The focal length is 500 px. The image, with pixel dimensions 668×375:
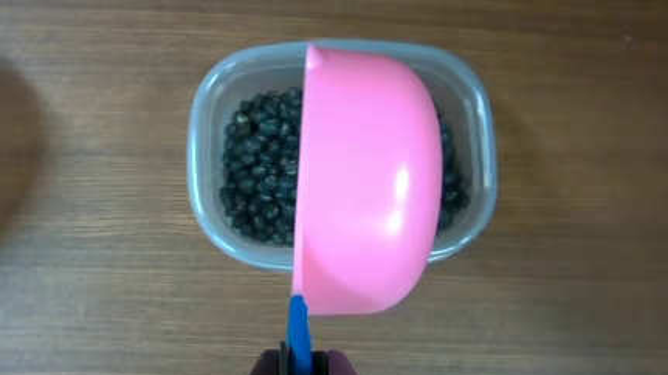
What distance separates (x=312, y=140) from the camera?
0.345 feet

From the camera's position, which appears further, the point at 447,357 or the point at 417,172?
the point at 447,357

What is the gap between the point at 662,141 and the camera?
371 millimetres

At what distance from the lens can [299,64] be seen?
0.272m

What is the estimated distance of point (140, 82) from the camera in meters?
0.326

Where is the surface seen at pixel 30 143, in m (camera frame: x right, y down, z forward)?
(-0.196, -0.029, 0.311)

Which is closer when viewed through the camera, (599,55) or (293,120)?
(293,120)

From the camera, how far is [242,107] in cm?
29.4

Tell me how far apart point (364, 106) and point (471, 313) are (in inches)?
10.31

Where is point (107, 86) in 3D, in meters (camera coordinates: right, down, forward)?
(-0.149, -0.067, 0.323)

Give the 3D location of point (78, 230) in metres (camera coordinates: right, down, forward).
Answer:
(-0.162, 0.027, 0.309)

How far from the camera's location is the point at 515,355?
13.26 inches

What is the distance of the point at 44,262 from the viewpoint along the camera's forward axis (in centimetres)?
30.4

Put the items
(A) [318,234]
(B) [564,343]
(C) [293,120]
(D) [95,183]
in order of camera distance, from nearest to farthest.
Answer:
(A) [318,234] < (C) [293,120] < (D) [95,183] < (B) [564,343]

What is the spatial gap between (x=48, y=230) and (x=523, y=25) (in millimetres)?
353

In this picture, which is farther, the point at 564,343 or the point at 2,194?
the point at 564,343

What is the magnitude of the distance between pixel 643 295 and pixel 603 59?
0.553 ft

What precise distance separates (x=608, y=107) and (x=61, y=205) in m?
0.380

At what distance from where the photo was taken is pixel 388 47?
0.274 meters

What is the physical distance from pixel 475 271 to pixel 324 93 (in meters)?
0.261

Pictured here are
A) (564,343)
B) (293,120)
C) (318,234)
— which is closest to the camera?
(318,234)

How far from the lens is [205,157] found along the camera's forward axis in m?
0.258

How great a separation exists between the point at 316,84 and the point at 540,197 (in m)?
0.285
